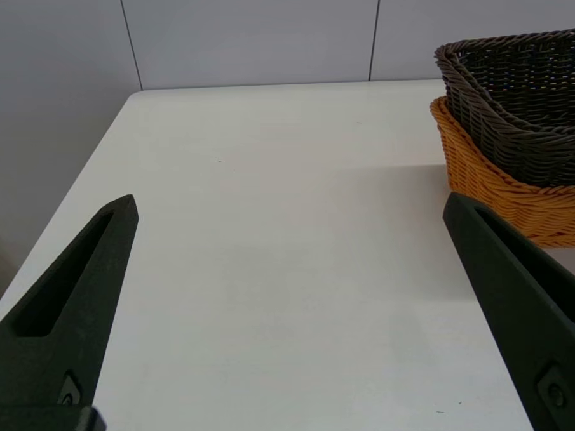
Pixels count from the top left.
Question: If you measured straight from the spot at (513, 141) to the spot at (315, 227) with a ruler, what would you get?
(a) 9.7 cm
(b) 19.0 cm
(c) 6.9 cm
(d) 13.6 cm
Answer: b

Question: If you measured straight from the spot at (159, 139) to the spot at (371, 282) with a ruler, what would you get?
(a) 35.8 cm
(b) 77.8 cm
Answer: a

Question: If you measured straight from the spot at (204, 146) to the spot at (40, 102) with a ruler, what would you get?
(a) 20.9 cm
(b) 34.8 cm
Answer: b

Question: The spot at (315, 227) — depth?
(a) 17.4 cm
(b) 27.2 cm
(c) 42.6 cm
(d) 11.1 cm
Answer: c

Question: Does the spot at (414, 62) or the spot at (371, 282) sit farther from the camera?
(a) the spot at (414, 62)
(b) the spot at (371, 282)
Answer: a

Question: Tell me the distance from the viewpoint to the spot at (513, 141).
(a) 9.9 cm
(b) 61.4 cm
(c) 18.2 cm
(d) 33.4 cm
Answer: d

